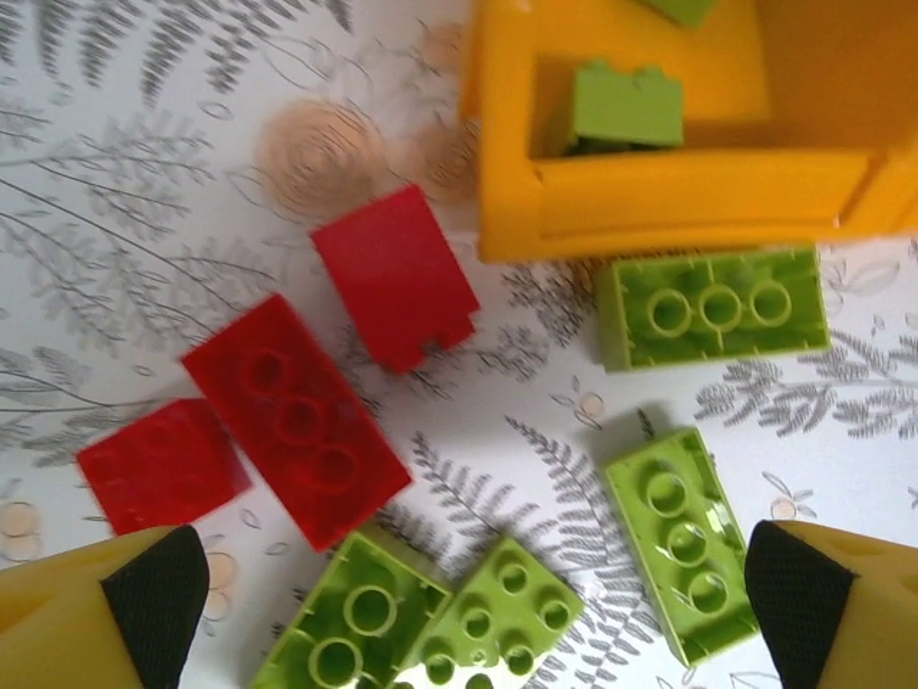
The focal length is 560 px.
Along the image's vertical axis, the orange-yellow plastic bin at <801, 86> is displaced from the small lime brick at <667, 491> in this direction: up.
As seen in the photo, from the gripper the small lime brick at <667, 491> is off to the right.
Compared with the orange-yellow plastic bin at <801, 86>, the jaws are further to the left in the image.
